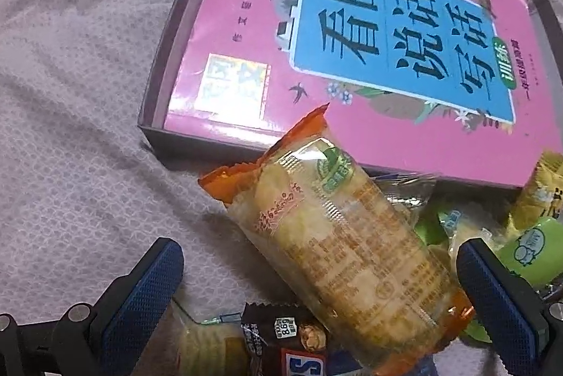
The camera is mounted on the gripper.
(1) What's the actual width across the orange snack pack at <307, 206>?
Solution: 4.3 cm
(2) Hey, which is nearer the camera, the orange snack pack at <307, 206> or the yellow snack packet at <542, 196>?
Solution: The orange snack pack
